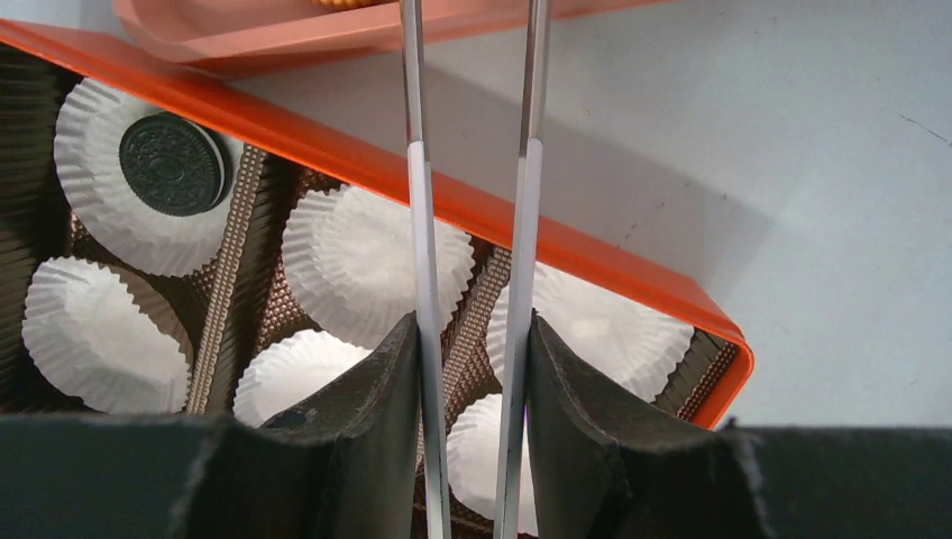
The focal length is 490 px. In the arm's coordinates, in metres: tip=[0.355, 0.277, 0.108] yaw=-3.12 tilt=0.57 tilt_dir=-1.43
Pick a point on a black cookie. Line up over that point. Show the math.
Black cookie: pixel (173, 156)
Where the gripper would land: (484, 274)
Error right in the image ≈ -0.141 m
Error up in the image ≈ 0.042 m
Image right, in the arm's axes = (cos(yaw), sin(yaw)) = (cos(-3.12), sin(-3.12)) = (-1.000, -0.022)
Image up, in the arm's axes = (-sin(yaw), cos(yaw)) = (0.022, -1.000)
Move = error right × image right + error up × image up = -0.141 × (-1.000, -0.022) + 0.042 × (0.022, -1.000) = (0.142, -0.039) m
New position = tip + move = (0.355, 0.277) + (0.142, -0.039) = (0.497, 0.238) m
Length of the move = √(0.142² + (-0.039)²) = 0.147 m
Lined up to begin with (within 0.02 m)? 0.147 ≥ 0.02, so no
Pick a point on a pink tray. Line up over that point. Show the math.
Pink tray: pixel (236, 38)
Where the gripper would land: (484, 274)
Error right in the image ≈ -0.093 m
Error up in the image ≈ 0.087 m
Image right, in the arm's axes = (cos(yaw), sin(yaw)) = (cos(-3.12), sin(-3.12)) = (-1.000, -0.022)
Image up, in the arm's axes = (-sin(yaw), cos(yaw)) = (0.022, -1.000)
Move = error right × image right + error up × image up = -0.093 × (-1.000, -0.022) + 0.087 × (0.022, -1.000) = (0.095, -0.085) m
New position = tip + move = (0.355, 0.277) + (0.095, -0.085) = (0.450, 0.192) m
Length of the move = √(0.095² + (-0.085)²) = 0.127 m
Lined up to begin with (within 0.02 m)? 0.127 ≥ 0.02, so no
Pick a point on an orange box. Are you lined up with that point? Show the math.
Orange box: pixel (90, 53)
Where the gripper would land: (484, 274)
Error right in the image ≈ -0.143 m
Error up in the image ≈ 0.081 m
Image right, in the arm's axes = (cos(yaw), sin(yaw)) = (cos(-3.12), sin(-3.12)) = (-1.000, -0.022)
Image up, in the arm's axes = (-sin(yaw), cos(yaw)) = (0.022, -1.000)
Move = error right × image right + error up × image up = -0.143 × (-1.000, -0.022) + 0.081 × (0.022, -1.000) = (0.145, -0.078) m
New position = tip + move = (0.355, 0.277) + (0.145, -0.078) = (0.500, 0.199) m
Length of the move = √(0.145² + (-0.078)²) = 0.165 m
Lined up (within 0.02 m)? 0.165 ≥ 0.02, so no
